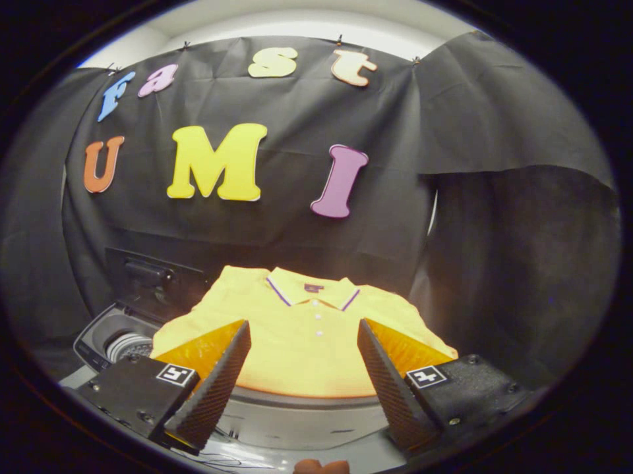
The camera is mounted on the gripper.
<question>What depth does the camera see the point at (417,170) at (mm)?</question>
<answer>645 mm</answer>
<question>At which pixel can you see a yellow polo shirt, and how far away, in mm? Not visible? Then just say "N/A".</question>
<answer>(304,328), 264 mm</answer>
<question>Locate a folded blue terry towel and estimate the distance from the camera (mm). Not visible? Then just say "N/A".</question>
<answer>N/A</answer>
